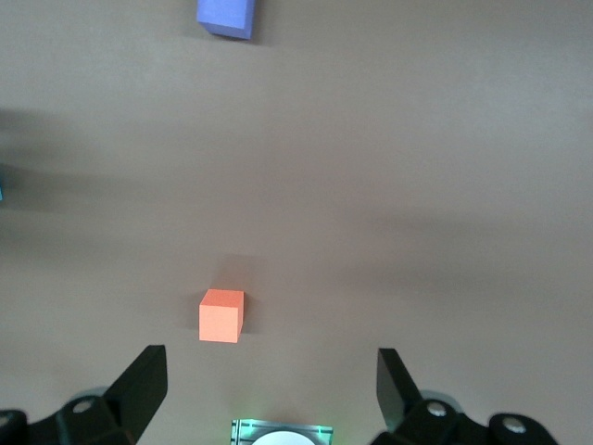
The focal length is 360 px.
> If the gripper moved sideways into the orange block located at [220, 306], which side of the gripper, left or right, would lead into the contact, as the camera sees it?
Left
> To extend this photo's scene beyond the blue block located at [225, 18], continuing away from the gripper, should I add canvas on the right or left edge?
Left
